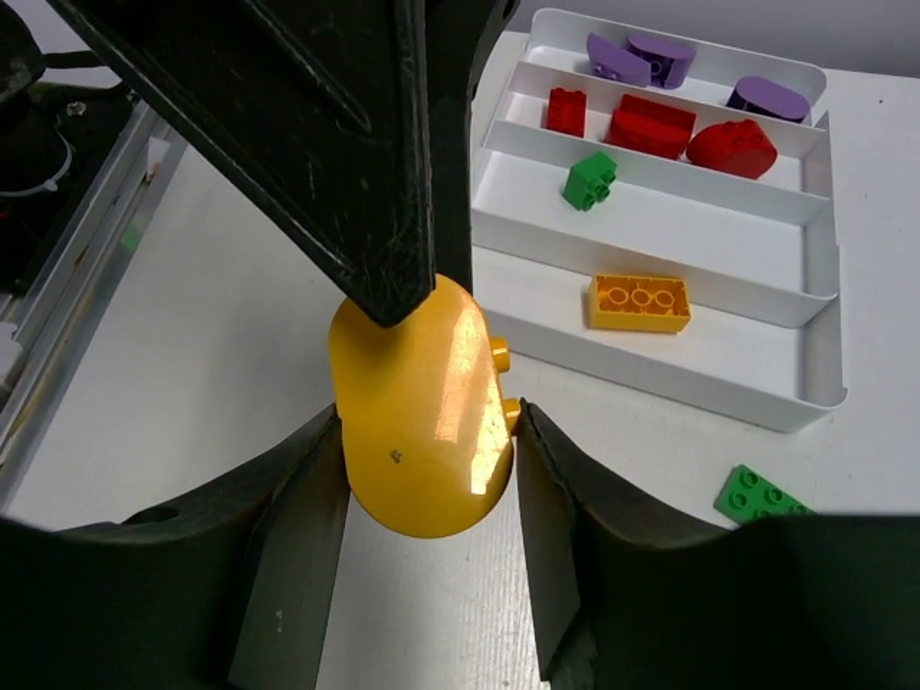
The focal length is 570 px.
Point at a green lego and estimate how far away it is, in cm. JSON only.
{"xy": [592, 176], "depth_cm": 41.8}
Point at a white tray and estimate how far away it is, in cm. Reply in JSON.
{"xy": [752, 243], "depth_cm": 43.4}
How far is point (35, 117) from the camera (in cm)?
39.0
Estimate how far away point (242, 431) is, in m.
0.349
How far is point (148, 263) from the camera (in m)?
0.406
